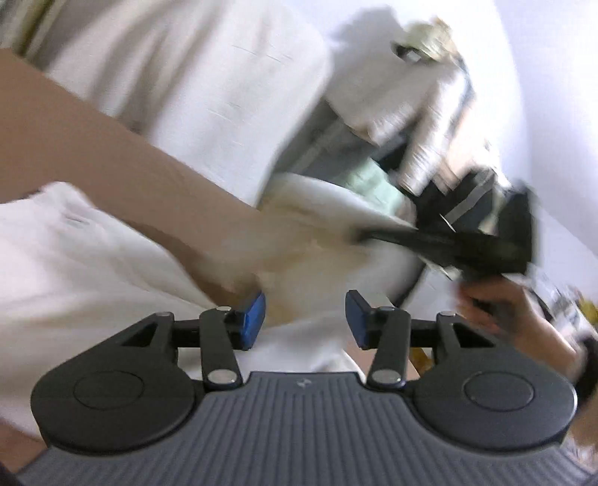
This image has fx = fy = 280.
Could you check if the point at (418, 153) is closer to the camera than 50 cm?
No

Could you check if the point at (203, 134) is closer to the camera than 130 cm?
Yes

Could you check if the point at (293, 27) is closer to the camera than 55 cm?
No

Could you check if the point at (464, 117) is closer to the camera than 200 cm?
Yes

Could you check if the point at (105, 95) is closer to the camera than 30 cm?
No

